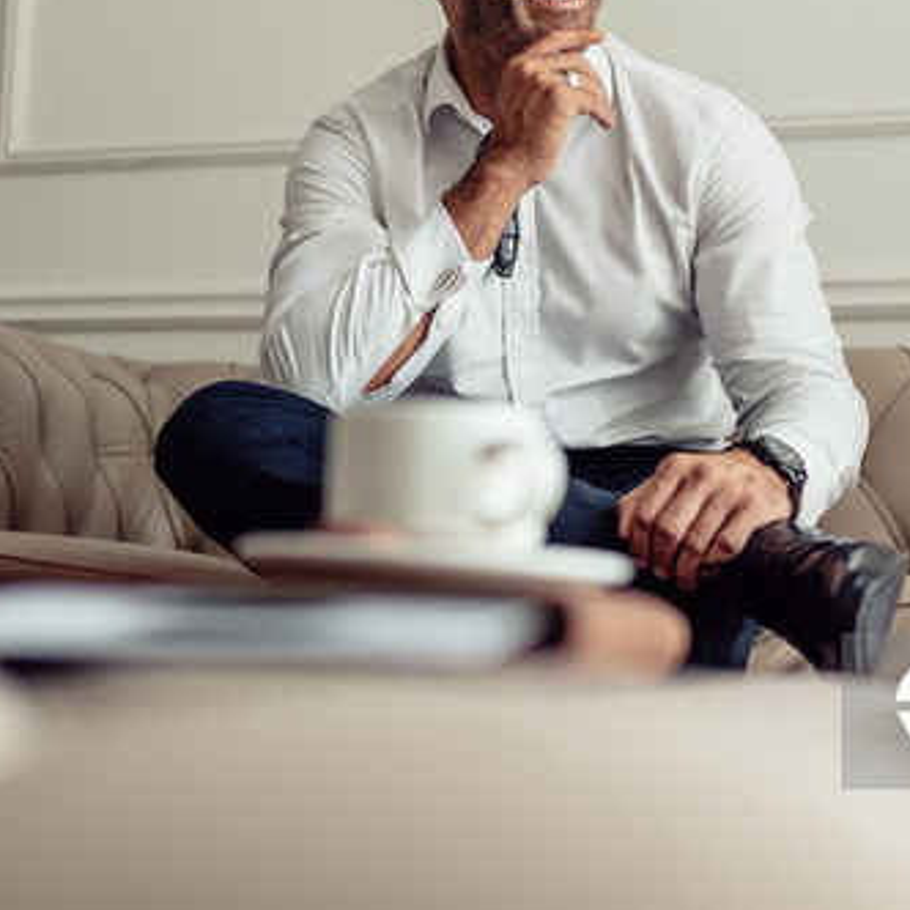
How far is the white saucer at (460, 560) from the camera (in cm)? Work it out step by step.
Edges: (237, 552), (632, 565)
Physical size ≈ 13.9 cm
Size in pixels = √((632 - 237)² + (565 - 552)²) = 395 px
Focal length ≈ 1700 px
Depth = focal length × physical size / size in pixels = 1700 × 13.9 / 395 = 59.8 cm
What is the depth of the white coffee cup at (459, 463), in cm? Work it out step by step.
Edges: (324, 460), (567, 486)
Physical size ≈ 10.5 cm
Size in pixels = √((567 - 324)² + (486 - 460)²) = 244 px
Depth = focal length × physical size / size in pixels = 1700 × 10.5 / 244 = 73.2 cm
